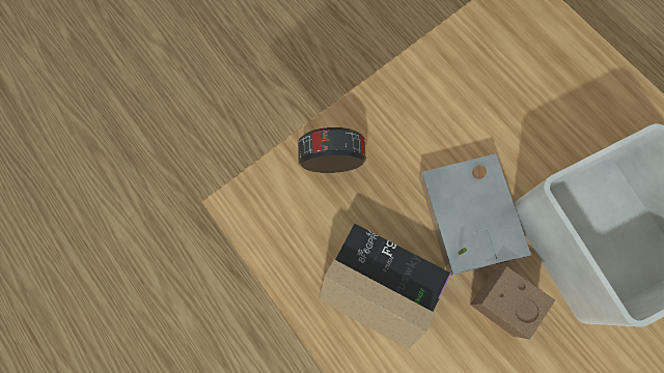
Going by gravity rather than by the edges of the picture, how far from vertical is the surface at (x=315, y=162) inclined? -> 1 degree
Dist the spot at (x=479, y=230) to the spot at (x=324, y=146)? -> 214 millimeters
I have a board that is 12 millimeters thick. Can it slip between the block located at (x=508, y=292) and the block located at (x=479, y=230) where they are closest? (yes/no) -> no
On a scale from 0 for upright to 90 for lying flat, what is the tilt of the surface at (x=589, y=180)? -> 90 degrees
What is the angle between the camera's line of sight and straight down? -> 15 degrees
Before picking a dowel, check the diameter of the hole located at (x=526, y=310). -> 26 millimeters
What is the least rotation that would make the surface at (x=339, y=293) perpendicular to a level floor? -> 19 degrees
